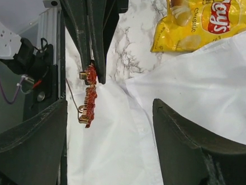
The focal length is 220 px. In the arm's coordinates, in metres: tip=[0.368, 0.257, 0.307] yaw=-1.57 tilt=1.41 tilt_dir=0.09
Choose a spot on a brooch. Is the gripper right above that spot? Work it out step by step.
Brooch: at (86, 100)
Going straight down, the gripper lands at: (194, 160)
Offset right in the image ≈ -0.012 m
Offset up in the image ≈ 0.003 m
Image right, in the arm's axes = (cos(yaw), sin(yaw)) = (cos(-1.57), sin(-1.57)) = (0.001, -1.000)
Image up, in the arm's axes = (-sin(yaw), cos(yaw)) = (1.000, 0.001)
Move = offset right × image right + offset up × image up = -0.012 × (0.001, -1.000) + 0.003 × (1.000, 0.001) = (0.003, 0.012) m
New position = tip + move = (0.368, 0.257) + (0.003, 0.012) = (0.371, 0.269) m
Length of the move = √(0.003² + 0.012²) = 0.012 m
Lined up (within 0.02 m)? 0.012 < 0.02, so yes
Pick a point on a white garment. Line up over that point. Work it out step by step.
White garment: at (206, 85)
Going straight down, the gripper lands at: (194, 160)
Offset right in the image ≈ 0.045 m
Offset up in the image ≈ 0.129 m
Image right, in the arm's axes = (cos(yaw), sin(yaw)) = (cos(-1.57), sin(-1.57)) = (0.001, -1.000)
Image up, in the arm's axes = (-sin(yaw), cos(yaw)) = (1.000, 0.001)
Move = offset right × image right + offset up × image up = 0.045 × (0.001, -1.000) + 0.129 × (1.000, 0.001) = (0.129, -0.045) m
New position = tip + move = (0.368, 0.257) + (0.129, -0.045) = (0.497, 0.212) m
Length of the move = √(0.129² + (-0.045)²) = 0.137 m
Lined up to begin with (within 0.02 m)? 0.137 ≥ 0.02, so no
